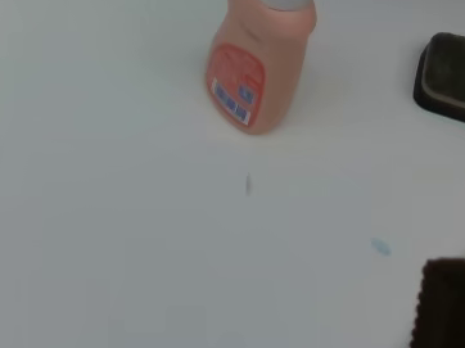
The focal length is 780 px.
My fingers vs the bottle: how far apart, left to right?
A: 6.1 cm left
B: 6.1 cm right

B

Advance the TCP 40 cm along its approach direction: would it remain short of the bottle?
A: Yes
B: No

B

